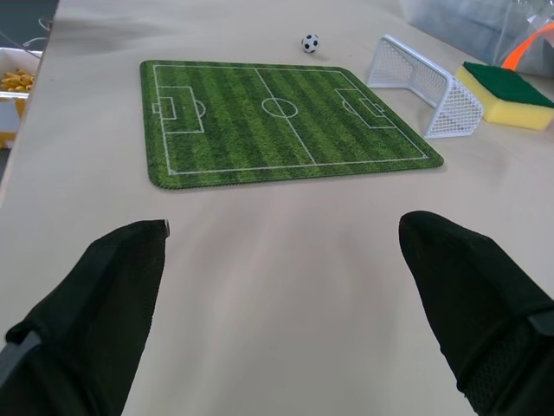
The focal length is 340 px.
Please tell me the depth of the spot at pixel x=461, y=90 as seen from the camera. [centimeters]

Roughly 27.4 cm from the viewpoint.

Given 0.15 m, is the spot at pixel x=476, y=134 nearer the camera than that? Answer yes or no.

No

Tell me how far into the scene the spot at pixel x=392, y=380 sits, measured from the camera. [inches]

5.3 in, roughly.

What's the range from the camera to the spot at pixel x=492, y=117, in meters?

0.346 m.

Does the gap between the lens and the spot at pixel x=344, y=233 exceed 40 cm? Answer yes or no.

No

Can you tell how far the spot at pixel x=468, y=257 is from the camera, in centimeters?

Close to 7.1 cm.

